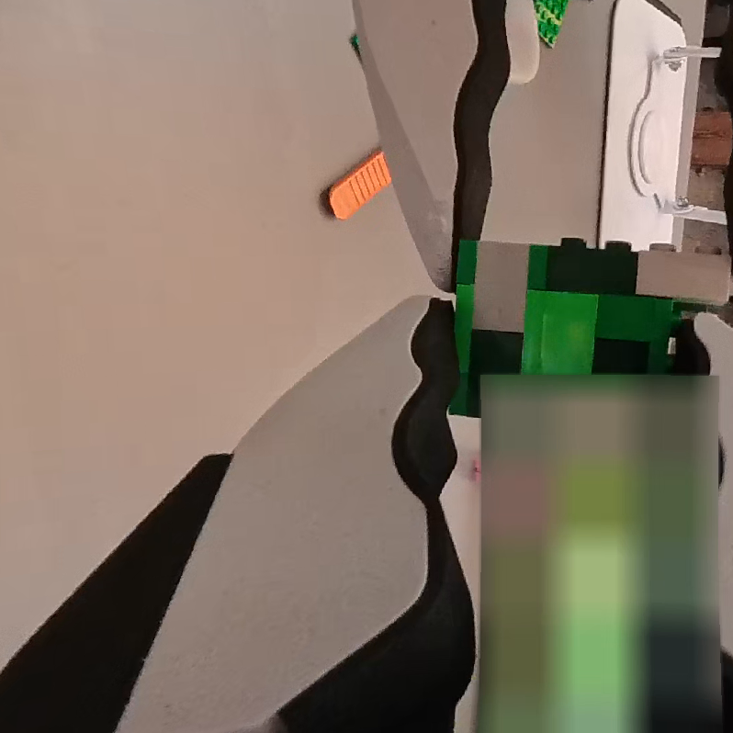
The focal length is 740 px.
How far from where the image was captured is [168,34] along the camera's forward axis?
298 millimetres

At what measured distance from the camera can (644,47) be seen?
0.584 meters

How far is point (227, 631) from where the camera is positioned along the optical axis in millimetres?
76

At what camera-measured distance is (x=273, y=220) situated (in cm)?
34.3

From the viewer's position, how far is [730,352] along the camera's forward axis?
0.335 feet

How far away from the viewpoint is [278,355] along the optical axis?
357 millimetres

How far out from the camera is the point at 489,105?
0.438 ft

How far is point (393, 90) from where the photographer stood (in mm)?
131
